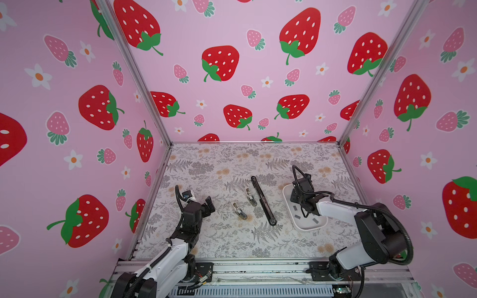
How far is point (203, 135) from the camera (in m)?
1.24
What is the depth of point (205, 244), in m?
0.83
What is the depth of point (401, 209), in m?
0.79
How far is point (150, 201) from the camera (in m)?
1.01
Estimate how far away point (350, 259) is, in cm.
59.2
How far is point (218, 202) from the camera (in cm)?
96.4
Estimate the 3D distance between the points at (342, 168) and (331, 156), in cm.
10.5
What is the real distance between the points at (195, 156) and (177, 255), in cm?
69.4
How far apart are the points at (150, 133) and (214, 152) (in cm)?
38.7
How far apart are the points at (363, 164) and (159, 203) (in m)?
1.16
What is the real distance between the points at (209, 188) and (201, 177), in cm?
9.4
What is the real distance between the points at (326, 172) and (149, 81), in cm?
110.5
